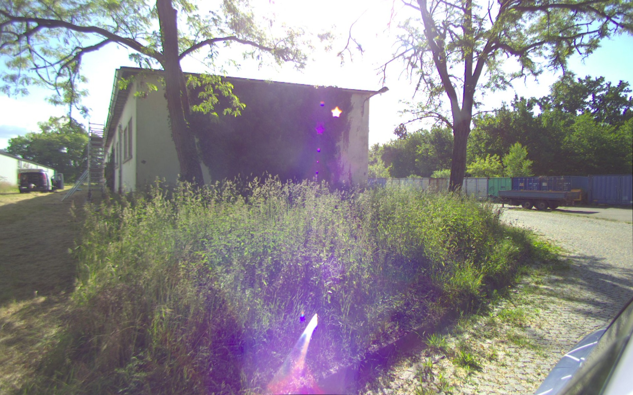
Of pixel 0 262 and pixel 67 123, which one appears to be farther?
pixel 67 123

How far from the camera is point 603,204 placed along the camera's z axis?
1052 inches

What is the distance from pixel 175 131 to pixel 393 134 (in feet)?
28.5

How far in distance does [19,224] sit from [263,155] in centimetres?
757

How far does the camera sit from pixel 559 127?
162 feet

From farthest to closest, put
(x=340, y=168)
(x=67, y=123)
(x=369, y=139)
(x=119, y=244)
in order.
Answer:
(x=369, y=139) → (x=340, y=168) → (x=67, y=123) → (x=119, y=244)

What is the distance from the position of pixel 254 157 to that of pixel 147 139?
11.7 feet

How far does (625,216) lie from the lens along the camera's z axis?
1861 centimetres

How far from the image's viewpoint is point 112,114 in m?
15.8

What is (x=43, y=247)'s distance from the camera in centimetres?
660

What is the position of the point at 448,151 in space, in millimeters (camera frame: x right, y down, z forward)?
(25825, -7681, 62040)

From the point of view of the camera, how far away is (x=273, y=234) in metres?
4.42

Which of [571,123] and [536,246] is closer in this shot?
[536,246]

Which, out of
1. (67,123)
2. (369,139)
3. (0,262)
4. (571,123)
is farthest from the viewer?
(571,123)

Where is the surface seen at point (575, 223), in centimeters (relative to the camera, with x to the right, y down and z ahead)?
(1114, 120, 1385)

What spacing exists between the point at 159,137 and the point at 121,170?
597cm

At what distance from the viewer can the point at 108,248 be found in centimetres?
390

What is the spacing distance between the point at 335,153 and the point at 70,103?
9.47 metres

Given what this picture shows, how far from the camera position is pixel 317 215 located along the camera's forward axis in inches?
206

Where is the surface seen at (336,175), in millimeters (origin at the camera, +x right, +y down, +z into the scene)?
(1093, -785, 14583)

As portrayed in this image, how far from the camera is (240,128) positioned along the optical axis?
1194cm

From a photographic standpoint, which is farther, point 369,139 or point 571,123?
point 571,123

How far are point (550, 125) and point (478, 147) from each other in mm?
9915
